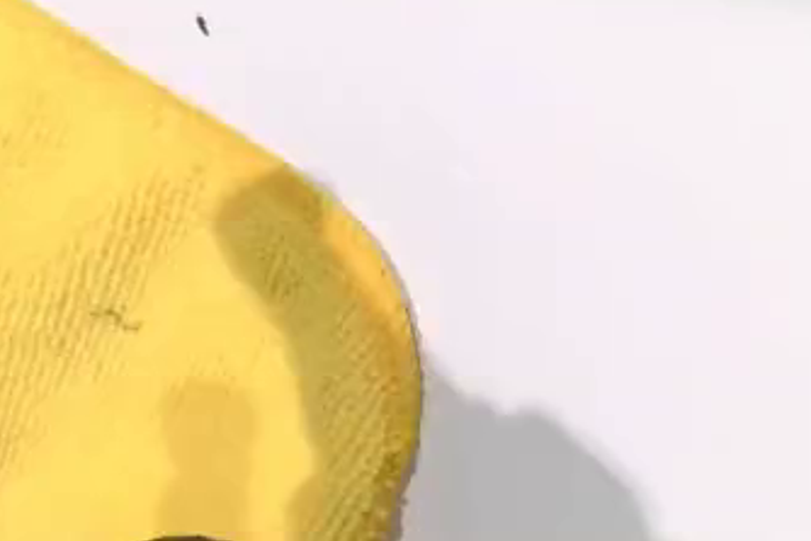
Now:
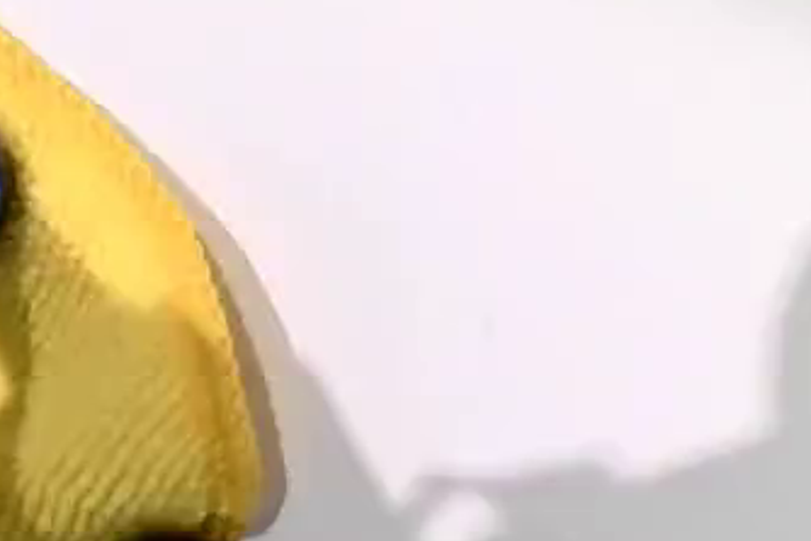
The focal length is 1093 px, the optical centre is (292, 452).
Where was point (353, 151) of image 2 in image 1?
[459, 164]
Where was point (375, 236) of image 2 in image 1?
[480, 219]
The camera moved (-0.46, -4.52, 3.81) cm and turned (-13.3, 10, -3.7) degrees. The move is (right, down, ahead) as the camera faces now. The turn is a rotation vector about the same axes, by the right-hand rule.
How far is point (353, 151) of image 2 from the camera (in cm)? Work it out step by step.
Match in image 1: (459, 164)
Lens distortion: small
With the camera's turn undone = (459, 164) rotated by (13.3, -10, 3.7) degrees = (301, -118)
Disparity in y = -118 - 151 = -269 px
Pixels from centre = -118 - 452 = -570 px
Depth = (focal length * move down - pixels from centre * move ahead) / disparity = (1093 * (-4.52) - (-570) * 3.81) / (-269) = (-4940.36 - (-2171.7)) / (-269) = -2768.66 / (-269) = 10.3 cm
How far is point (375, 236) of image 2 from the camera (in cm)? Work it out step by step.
Match in image 1: (480, 219)
Lens distortion: small
With the camera's turn undone = (480, 219) rotated by (13.3, -10, 3.7) degrees = (318, -52)
Disparity in y = -52 - 236 = -288 px
Pixels from centre = -52 - 452 = -504 px
Depth = (focal length * move down - pixels from centre * move ahead) / disparity = (1093 * (-4.52) - (-504) * 3.81) / (-288) = (-4940.36 - (-1920.24)) / (-288) = -3020.12 / (-288) = 10.5 cm
